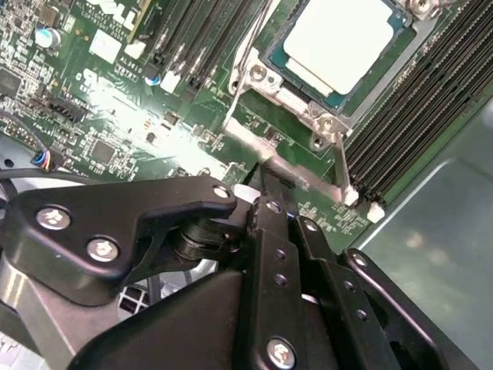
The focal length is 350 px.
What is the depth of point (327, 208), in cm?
22.2
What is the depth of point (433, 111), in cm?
19.2
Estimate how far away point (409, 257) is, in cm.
18.7
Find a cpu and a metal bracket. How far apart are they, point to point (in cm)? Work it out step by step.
Cpu: at (343, 38), depth: about 17.0 cm
Metal bracket: at (304, 102), depth: about 18.6 cm
Difference in the image plane: about 3.2 cm
Depth difference = 18.6 - 17.0 = 1.6 cm
Total distance = sqrt(difference in the image plane^2 + depth difference^2) = sqrt(3.2^2 + 1.6^2) = 3.6 cm
